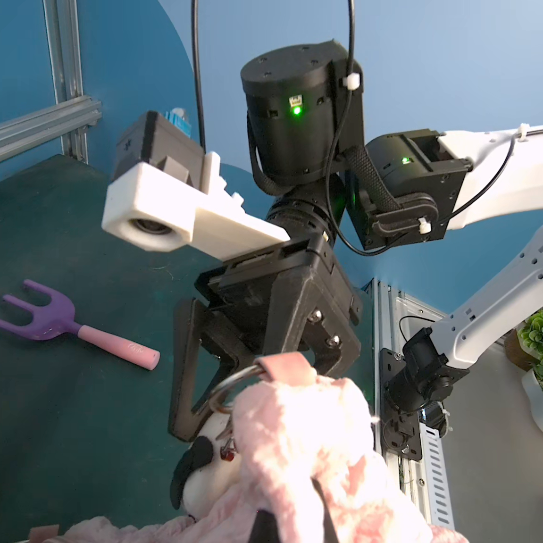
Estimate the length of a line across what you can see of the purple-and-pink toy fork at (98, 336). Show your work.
Real span: about 20.7 cm
Edges: (3, 299), (158, 360)
Apparent span = sqrt((158 - 3)^2 + (360 - 299)^2) = 167 px
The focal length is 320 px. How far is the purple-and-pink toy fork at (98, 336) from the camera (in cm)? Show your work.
Depth = focal length * real span / apparent span = 320 * 20.7 / 167 = 39.7 cm
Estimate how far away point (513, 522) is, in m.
0.49
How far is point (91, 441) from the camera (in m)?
0.35
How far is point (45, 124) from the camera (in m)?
0.51
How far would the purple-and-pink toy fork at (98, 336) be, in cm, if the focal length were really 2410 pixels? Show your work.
Depth = focal length * real span / apparent span = 2410 * 20.7 / 167 = 298.7 cm
